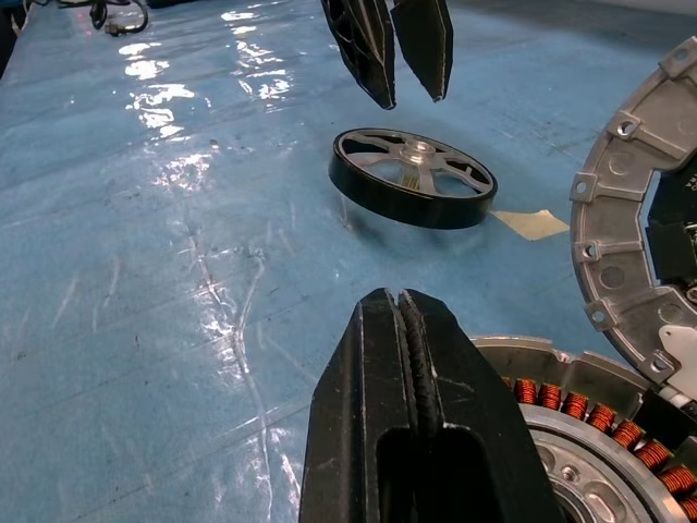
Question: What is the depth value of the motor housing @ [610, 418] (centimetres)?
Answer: 11.2

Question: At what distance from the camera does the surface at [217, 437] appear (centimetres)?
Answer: 14.6

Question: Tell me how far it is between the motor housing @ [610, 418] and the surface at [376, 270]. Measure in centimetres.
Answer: 11.5

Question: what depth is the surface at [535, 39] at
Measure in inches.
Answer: 19.3

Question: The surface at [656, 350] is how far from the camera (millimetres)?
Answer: 110

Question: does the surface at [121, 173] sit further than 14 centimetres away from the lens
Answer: Yes.

